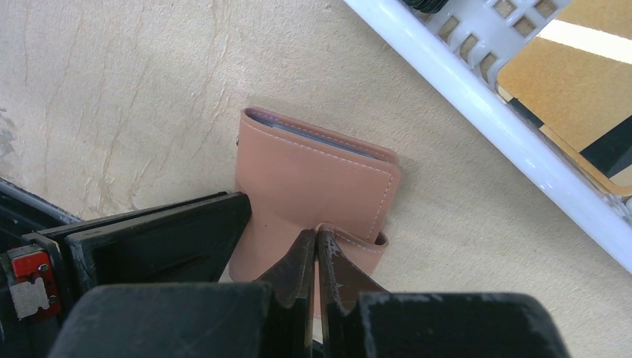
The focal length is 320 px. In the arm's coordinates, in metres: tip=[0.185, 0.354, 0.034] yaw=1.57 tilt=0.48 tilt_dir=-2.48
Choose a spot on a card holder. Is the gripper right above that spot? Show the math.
Card holder: pixel (317, 177)
Spot straight below the gripper: (333, 212)
Offset right in the picture ≈ -0.004 m
Offset up in the picture ≈ 0.028 m
Picture right, in the arm's axes = (cos(yaw), sin(yaw)) = (cos(1.57), sin(1.57)) = (0.001, 1.000)
Picture up, in the arm's axes = (-sin(yaw), cos(yaw)) = (-1.000, 0.001)
Move = offset right * picture right + offset up * picture up = -0.004 * (0.001, 1.000) + 0.028 * (-1.000, 0.001) = (-0.028, -0.004) m
Target = tip + move = (0.185, 0.354) + (-0.028, -0.004) = (0.157, 0.350) m
Length of the move = sqrt((-0.028)^2 + (-0.004)^2) = 0.028 m
Lined up (within 0.02 m)? 0.028 >= 0.02, so no
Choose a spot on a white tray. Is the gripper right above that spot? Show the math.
White tray: pixel (449, 66)
Spot straight below the gripper: (333, 212)
Offset right in the picture ≈ 0.043 m
Offset up in the picture ≈ 0.079 m
Picture right, in the arm's axes = (cos(yaw), sin(yaw)) = (cos(1.57), sin(1.57)) = (0.001, 1.000)
Picture up, in the arm's axes = (-sin(yaw), cos(yaw)) = (-1.000, 0.001)
Move = offset right * picture right + offset up * picture up = 0.043 * (0.001, 1.000) + 0.079 * (-1.000, 0.001) = (-0.079, 0.043) m
Target = tip + move = (0.185, 0.354) + (-0.079, 0.043) = (0.106, 0.397) m
Length of the move = sqrt((-0.079)^2 + 0.043^2) = 0.090 m
Lined up (within 0.02 m)? 0.090 >= 0.02, so no
